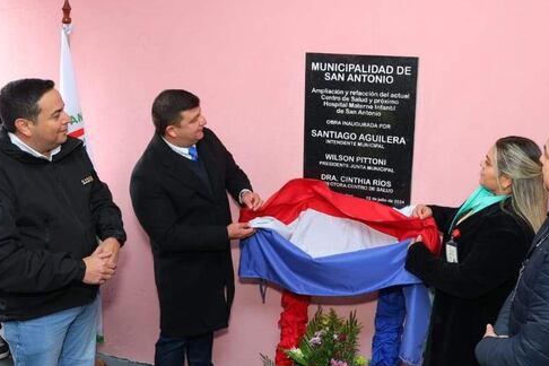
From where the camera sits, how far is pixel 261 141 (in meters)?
3.08

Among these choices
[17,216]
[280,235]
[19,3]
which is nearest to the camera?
[17,216]

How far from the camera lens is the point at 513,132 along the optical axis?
99.5 inches

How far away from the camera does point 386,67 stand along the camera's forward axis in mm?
2689

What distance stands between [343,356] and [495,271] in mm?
1025

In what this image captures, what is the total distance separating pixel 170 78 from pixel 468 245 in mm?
1863

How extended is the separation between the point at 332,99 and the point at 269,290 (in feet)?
3.76

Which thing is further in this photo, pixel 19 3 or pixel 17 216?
pixel 19 3

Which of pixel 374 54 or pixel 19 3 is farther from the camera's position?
pixel 19 3

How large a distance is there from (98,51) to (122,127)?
455 millimetres

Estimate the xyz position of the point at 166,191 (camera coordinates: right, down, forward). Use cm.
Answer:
(-49, 4, 268)

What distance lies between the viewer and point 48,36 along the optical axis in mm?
3452

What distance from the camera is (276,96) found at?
2982 millimetres

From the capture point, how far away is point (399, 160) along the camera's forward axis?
9.14 ft

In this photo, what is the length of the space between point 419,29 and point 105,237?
172cm

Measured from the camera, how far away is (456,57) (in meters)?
2.55

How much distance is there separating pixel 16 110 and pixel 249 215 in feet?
3.97

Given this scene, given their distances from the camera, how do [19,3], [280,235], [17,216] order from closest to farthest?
[17,216] → [280,235] → [19,3]

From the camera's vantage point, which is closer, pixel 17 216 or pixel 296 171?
pixel 17 216

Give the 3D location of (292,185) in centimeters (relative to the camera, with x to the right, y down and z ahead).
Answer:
(9, 1, 293)

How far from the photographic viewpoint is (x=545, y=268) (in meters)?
1.61

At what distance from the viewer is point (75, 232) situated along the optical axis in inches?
96.1

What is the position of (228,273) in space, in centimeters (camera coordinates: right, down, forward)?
(-23, 46, 298)
